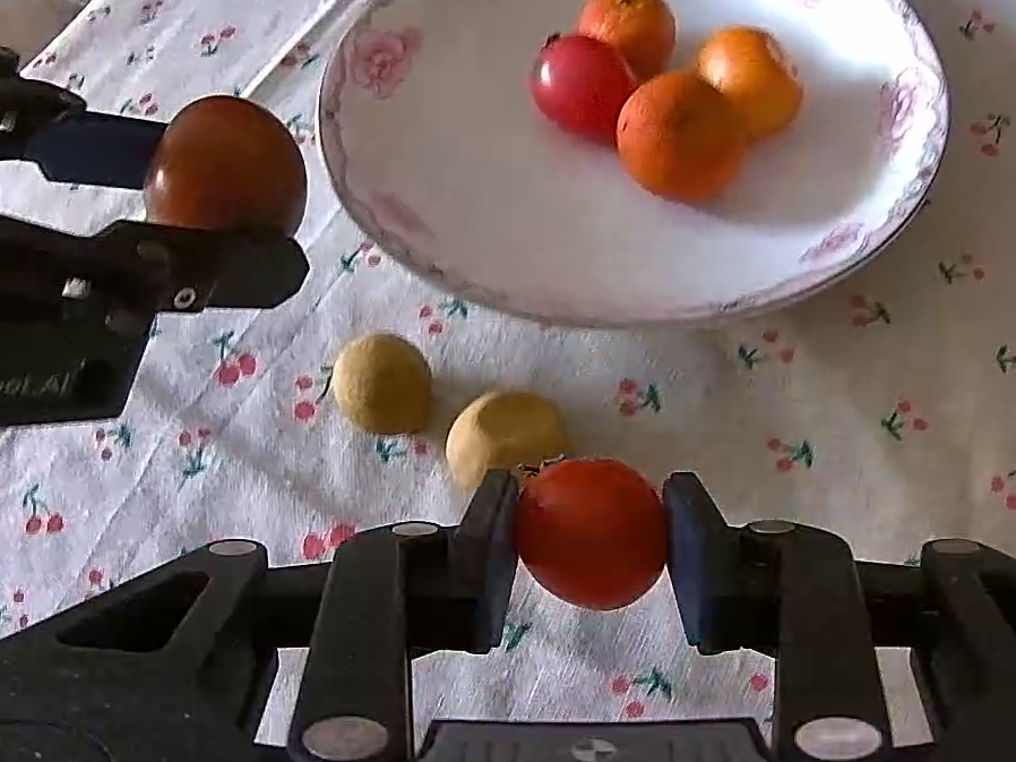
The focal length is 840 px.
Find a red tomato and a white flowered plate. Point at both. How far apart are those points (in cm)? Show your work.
Red tomato: at (591, 530), depth ≈ 13.5 cm
White flowered plate: at (439, 157), depth ≈ 24.9 cm
Difference across the image ≈ 9.2 cm
Depth difference = 24.9 − 13.5 = 11.4 cm
Straight-line distance = √(difference across the image² + depth difference²) = √(9.2² + 11.4²) = 14.6 cm
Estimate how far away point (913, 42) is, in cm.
23.6
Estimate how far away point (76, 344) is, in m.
0.120
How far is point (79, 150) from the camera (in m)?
0.175
